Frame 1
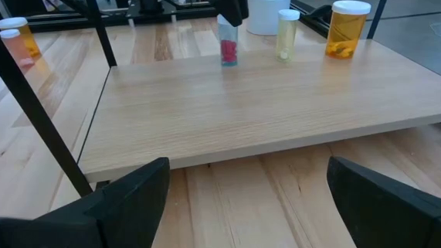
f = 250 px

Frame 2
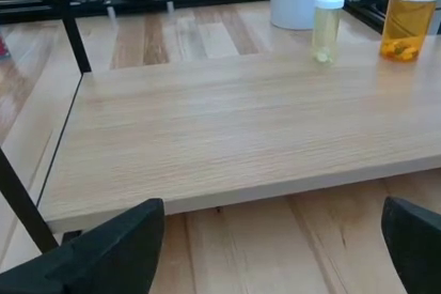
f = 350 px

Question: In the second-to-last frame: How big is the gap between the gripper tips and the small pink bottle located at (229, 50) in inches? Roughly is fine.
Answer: 10 inches

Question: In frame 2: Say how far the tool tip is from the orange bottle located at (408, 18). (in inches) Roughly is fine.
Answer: 12 inches

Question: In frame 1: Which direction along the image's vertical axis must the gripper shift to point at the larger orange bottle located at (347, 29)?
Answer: Up

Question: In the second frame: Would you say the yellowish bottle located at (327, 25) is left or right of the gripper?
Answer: Right

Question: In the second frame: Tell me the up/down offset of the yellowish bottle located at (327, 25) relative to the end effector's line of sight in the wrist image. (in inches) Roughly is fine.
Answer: Up 2 inches

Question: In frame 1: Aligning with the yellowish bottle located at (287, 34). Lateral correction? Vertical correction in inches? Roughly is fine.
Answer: Right 3 inches, then up 2 inches

